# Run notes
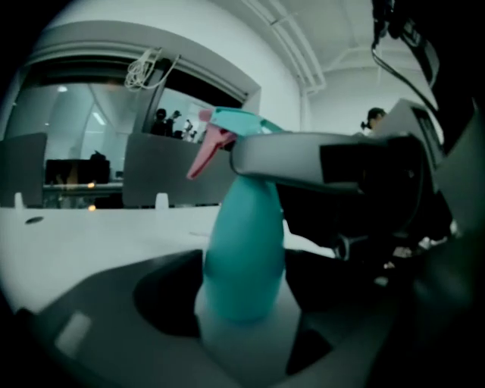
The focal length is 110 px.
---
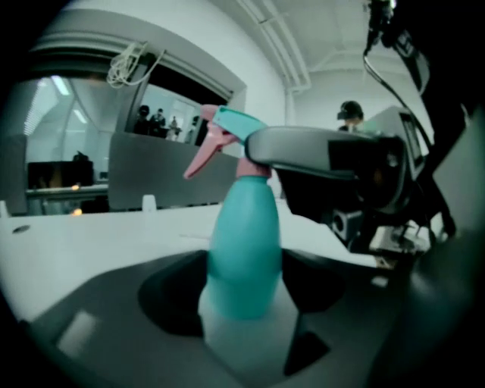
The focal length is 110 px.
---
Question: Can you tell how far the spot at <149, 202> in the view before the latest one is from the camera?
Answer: 31.8 cm.

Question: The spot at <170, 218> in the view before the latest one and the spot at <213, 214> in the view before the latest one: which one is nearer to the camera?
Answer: The spot at <170, 218> in the view before the latest one.

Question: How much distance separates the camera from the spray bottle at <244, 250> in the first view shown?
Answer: 6.5 cm.

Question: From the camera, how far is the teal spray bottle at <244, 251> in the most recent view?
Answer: 7.3 cm.

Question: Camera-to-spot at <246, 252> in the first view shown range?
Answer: 6.5 cm.

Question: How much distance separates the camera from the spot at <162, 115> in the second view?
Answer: 74.9 cm.

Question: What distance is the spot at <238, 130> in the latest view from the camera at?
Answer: 10.2 cm.

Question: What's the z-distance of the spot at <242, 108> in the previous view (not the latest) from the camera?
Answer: 95.7 cm.

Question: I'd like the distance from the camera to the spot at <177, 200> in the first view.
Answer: 38.1 cm.

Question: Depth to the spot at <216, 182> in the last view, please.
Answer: 51.2 cm.

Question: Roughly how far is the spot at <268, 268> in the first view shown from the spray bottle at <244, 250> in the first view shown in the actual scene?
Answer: 2.1 cm.

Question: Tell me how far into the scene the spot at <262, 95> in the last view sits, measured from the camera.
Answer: 100.7 cm.

